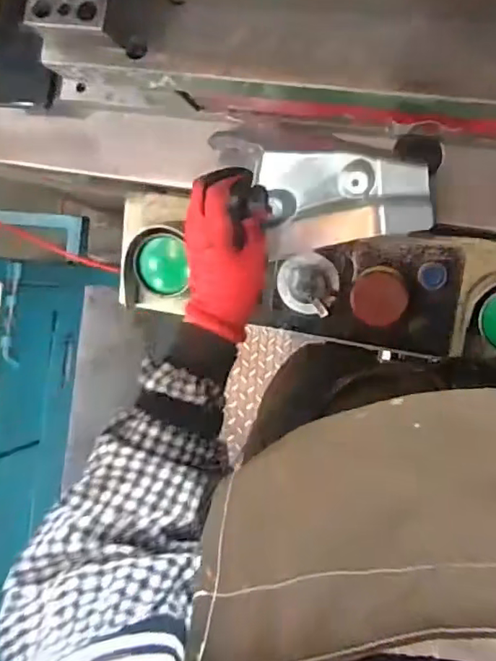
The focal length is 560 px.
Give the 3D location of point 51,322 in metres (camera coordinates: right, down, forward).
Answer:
(-0.365, -0.025, 1.108)

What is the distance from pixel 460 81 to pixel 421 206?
133mm

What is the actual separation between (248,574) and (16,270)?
824 mm

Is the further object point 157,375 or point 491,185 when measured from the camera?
point 491,185

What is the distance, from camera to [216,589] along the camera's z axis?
0.26 m

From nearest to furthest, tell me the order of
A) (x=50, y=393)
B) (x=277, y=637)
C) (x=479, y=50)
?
(x=277, y=637) → (x=479, y=50) → (x=50, y=393)

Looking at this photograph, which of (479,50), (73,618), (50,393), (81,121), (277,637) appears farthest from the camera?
(50,393)

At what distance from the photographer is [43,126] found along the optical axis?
678mm

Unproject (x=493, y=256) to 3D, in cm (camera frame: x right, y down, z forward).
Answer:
(25.5, -7.7, 54.7)

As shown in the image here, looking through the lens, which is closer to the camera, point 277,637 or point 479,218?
point 277,637

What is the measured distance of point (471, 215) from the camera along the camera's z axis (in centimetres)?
53.1

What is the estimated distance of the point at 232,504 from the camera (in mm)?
305

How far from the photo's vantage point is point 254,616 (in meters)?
0.24

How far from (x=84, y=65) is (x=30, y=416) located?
73.8cm

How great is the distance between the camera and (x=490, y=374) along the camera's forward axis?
21.48 inches

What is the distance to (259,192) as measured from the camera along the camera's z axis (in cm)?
46.6

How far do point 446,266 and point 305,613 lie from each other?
1.324 ft

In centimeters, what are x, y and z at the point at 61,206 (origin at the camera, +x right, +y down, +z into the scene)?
(-56.7, -39.1, 174.8)

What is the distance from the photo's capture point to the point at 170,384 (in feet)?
1.45

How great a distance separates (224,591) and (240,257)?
0.26 m

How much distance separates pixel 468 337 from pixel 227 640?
0.40 metres

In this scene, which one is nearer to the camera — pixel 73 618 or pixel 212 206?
pixel 73 618

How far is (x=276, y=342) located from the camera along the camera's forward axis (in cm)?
85.0
